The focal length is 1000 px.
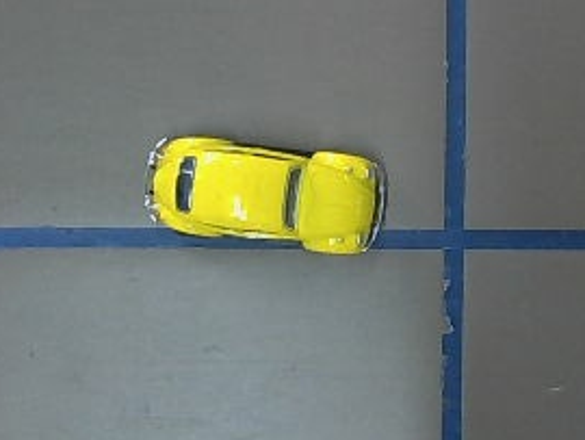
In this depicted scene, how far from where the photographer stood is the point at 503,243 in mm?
489

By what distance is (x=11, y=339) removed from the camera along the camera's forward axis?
1.686 feet

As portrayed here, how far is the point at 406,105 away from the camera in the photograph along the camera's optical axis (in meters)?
0.492

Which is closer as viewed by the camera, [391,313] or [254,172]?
[254,172]

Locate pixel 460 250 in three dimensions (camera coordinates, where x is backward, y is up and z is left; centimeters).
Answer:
(-49.1, -1.5, -8.3)

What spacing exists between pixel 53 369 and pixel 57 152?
108mm

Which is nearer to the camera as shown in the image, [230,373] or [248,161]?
[248,161]

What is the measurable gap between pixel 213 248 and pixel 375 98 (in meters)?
0.109

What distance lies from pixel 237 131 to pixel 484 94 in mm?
123

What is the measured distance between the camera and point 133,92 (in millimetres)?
505

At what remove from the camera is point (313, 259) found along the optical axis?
1.636 feet

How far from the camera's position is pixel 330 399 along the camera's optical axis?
1.638ft

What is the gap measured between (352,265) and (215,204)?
0.256ft

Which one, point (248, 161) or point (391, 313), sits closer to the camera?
point (248, 161)

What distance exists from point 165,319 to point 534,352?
0.184 m

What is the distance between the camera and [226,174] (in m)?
0.464

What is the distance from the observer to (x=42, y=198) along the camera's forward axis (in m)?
0.511

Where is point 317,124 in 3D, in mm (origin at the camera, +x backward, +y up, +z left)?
(-497, 47, -12)

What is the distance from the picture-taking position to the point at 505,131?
1.598 ft

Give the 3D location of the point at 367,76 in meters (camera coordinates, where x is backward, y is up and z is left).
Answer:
(-0.494, 0.070, -0.037)

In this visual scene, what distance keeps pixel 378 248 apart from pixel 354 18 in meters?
0.113
